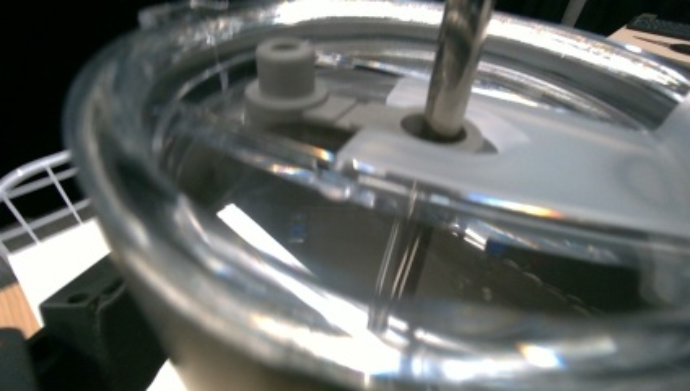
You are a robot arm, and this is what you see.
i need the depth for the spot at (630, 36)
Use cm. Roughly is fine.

About 116 cm.

